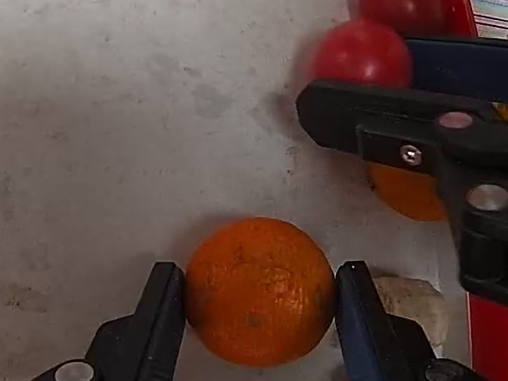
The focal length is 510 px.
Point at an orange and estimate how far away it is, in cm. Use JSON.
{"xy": [259, 292], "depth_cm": 10.6}
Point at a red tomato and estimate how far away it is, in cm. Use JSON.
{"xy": [358, 53], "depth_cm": 13.5}
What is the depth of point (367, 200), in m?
0.159
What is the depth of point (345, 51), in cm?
13.7
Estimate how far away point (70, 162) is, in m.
0.127
